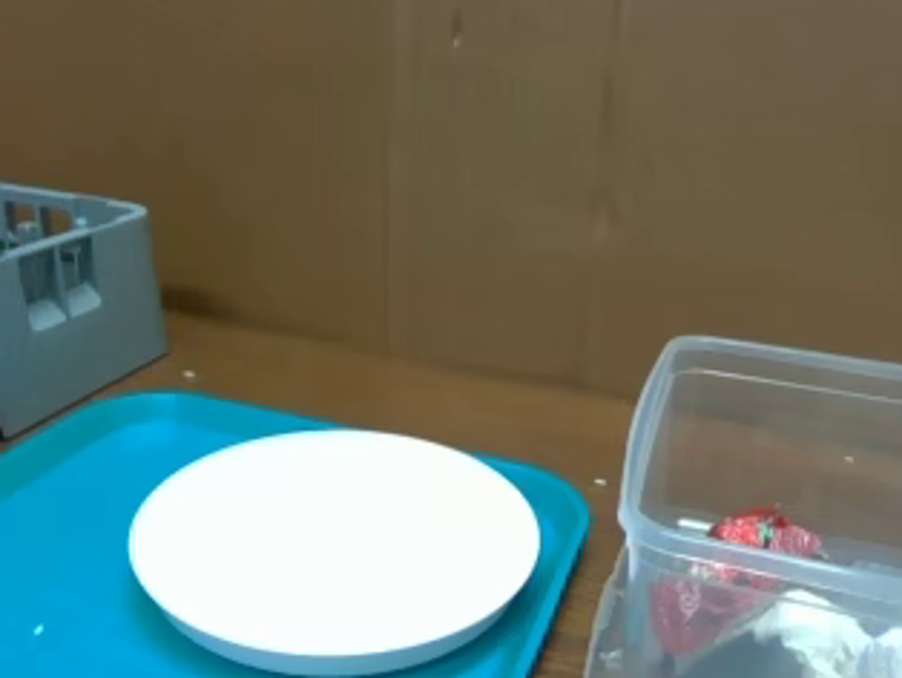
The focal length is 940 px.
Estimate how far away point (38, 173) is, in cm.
74.8
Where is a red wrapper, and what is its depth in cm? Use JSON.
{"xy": [708, 598], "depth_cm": 30.3}
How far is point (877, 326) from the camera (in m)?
0.564
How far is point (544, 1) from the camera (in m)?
0.558
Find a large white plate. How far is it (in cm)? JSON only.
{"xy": [331, 544], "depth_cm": 44.4}
